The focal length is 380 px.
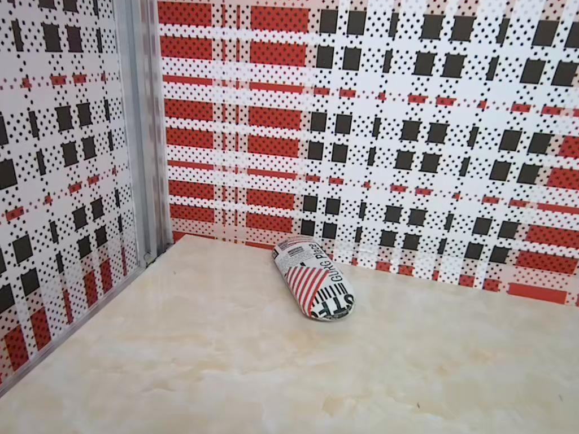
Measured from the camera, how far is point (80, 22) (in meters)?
0.393

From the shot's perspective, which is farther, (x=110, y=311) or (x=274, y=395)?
(x=110, y=311)

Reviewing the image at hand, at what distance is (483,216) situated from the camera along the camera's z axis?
49.2 cm

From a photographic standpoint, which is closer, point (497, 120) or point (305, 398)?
point (305, 398)

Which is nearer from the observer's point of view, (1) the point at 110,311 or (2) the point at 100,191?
(1) the point at 110,311

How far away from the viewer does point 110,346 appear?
32.9 centimetres

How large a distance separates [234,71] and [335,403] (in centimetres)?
37.1

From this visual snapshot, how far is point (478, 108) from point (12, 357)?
54.6cm

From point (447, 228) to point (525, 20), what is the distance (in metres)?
0.221

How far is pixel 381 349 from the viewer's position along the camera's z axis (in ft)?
1.189

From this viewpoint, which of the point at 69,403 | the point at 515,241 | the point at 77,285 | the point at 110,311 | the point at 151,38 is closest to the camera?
the point at 69,403

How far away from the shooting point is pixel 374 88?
461mm

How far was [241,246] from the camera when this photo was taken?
20.91 inches

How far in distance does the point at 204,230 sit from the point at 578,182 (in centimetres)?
47.3

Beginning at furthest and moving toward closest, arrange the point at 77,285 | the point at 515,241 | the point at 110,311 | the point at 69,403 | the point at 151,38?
the point at 515,241
the point at 151,38
the point at 77,285
the point at 110,311
the point at 69,403

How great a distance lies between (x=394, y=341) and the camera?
0.376m

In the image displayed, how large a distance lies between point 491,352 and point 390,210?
7.86 inches

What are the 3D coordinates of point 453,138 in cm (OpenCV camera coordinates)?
(19.0, -8.3, 46.7)

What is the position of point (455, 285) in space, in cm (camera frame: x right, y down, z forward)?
(20.7, 8.3, 48.8)

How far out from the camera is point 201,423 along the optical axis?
0.876ft

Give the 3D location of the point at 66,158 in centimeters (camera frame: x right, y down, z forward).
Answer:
(-23.5, -5.6, 39.3)

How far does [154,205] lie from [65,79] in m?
0.187

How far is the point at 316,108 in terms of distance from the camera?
47.9 cm
